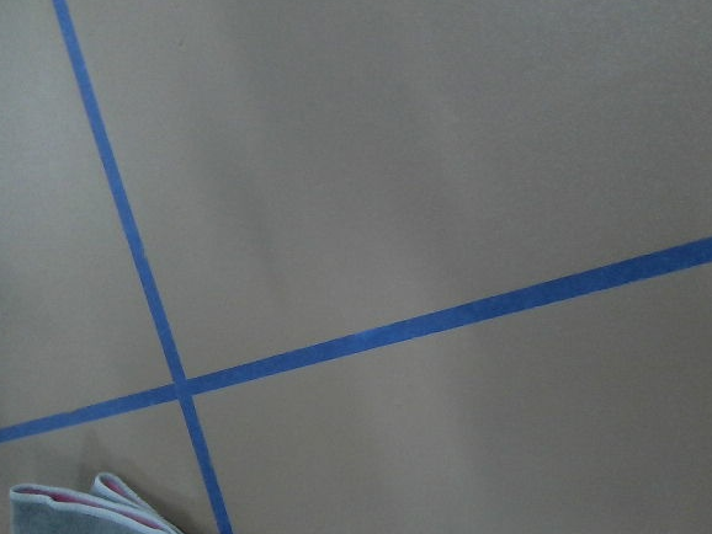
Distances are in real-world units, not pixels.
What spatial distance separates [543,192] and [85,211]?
0.275 metres

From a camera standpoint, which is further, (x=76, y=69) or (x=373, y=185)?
(x=76, y=69)

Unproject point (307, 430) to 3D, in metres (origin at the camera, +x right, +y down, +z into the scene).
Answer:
(-0.027, 0.090, 0.312)

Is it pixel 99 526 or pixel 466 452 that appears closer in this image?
pixel 466 452

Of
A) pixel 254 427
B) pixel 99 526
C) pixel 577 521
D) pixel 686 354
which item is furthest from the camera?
pixel 99 526

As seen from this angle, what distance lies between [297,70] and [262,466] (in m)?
0.220

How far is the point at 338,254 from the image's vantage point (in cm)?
29.5

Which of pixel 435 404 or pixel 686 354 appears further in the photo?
pixel 435 404

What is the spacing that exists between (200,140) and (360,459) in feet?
0.645

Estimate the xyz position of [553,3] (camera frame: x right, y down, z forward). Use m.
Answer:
(0.086, -0.115, 0.245)

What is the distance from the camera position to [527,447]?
268 millimetres

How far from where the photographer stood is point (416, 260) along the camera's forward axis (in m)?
0.280

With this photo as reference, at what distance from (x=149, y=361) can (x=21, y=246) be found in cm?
12.6

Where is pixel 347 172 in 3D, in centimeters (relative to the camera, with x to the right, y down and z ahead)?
(-0.4, -4.8, 28.9)

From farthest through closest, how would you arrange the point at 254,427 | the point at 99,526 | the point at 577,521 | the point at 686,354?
the point at 99,526, the point at 254,427, the point at 577,521, the point at 686,354

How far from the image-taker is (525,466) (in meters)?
0.269

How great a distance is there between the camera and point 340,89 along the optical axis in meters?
0.286

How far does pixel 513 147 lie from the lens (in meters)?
0.257

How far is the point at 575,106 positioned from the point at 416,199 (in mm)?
82

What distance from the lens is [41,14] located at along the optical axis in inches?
14.07

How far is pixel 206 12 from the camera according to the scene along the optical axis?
0.312 meters

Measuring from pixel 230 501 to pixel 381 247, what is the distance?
179 mm

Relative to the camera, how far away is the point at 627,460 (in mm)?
251
